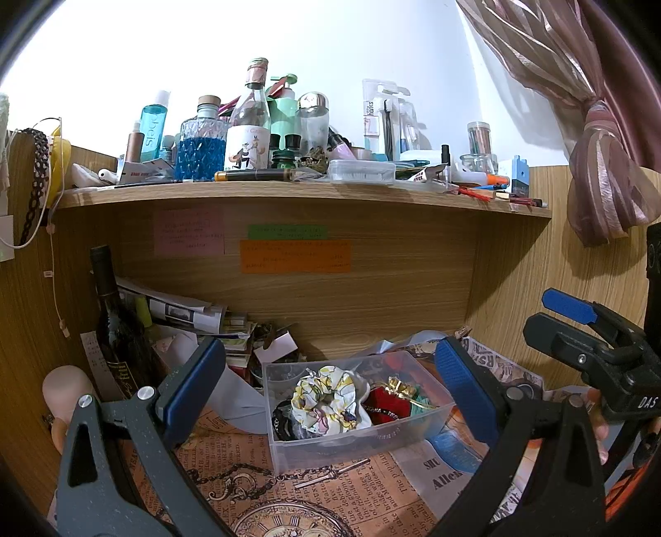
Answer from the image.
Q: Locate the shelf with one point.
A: (289, 192)
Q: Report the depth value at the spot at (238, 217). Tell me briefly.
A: Roughly 42.7 centimetres.
